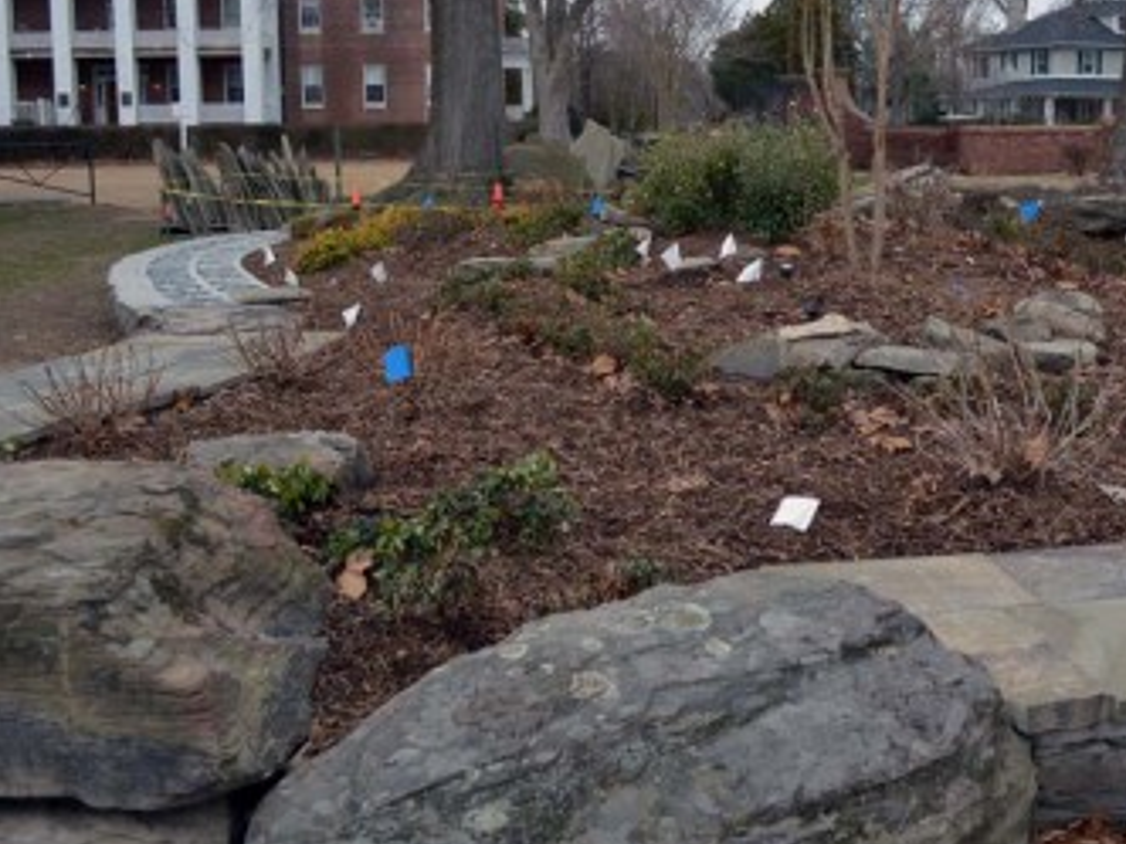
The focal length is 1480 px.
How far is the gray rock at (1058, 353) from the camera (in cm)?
580.3
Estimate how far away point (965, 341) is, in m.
5.885
